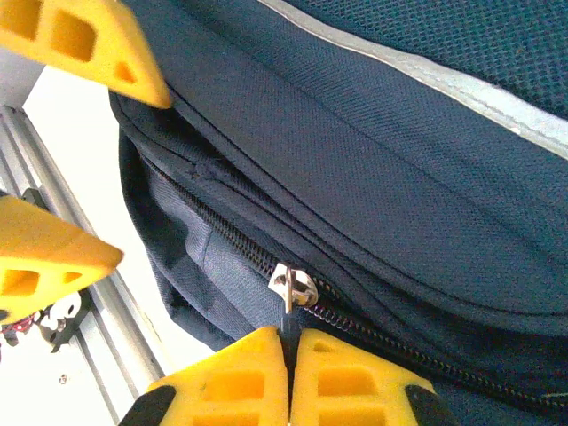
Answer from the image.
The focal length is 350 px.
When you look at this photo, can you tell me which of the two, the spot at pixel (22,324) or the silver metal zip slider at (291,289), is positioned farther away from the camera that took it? Between the spot at pixel (22,324) and the silver metal zip slider at (291,289), the object deeper in the scene is the spot at pixel (22,324).
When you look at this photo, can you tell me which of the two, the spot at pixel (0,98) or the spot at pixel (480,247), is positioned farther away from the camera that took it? Between the spot at pixel (0,98) and the spot at pixel (480,247), the object deeper in the scene is the spot at pixel (0,98).
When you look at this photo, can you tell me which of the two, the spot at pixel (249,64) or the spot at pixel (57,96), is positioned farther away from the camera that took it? Between the spot at pixel (249,64) and the spot at pixel (57,96), the object deeper in the scene is the spot at pixel (57,96).
